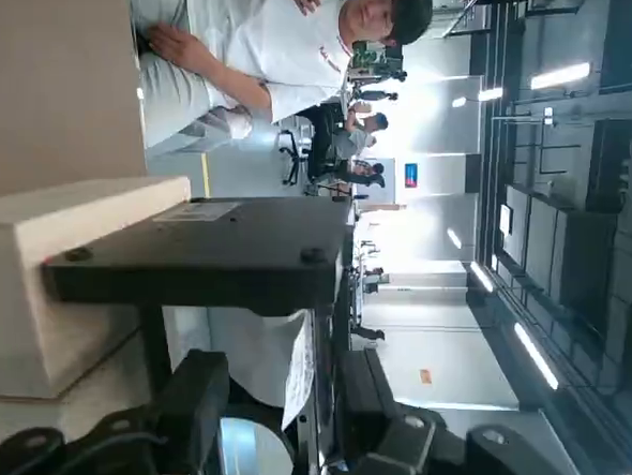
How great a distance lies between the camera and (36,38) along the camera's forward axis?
1.086 ft

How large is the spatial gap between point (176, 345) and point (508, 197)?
6972 millimetres

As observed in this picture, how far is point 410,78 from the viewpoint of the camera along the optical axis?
21.218 ft

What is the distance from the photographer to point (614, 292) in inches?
157.26

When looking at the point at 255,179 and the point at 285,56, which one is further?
the point at 255,179

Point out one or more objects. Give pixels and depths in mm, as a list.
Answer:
- black label dispenser (223, 254): 216 mm
- white label (299, 371): 205 mm
- seated person (276, 48): 1184 mm

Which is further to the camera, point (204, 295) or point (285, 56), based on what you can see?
point (285, 56)

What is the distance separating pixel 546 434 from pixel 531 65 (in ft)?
16.75

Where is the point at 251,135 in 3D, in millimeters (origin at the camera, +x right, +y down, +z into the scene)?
(-532, -836, 3390)

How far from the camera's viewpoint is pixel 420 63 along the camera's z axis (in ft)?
21.13

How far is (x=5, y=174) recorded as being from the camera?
0.989 ft

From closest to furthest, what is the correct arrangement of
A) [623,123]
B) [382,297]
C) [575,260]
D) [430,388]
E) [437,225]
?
[623,123], [575,260], [430,388], [437,225], [382,297]

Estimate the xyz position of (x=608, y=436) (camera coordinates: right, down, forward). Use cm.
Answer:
(275.3, 187.5, 391.3)

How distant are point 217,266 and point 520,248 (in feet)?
22.44

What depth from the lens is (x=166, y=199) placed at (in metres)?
0.34

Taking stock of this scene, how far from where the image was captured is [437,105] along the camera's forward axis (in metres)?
6.49

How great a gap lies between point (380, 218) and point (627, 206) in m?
3.45

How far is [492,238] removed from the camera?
6722 mm
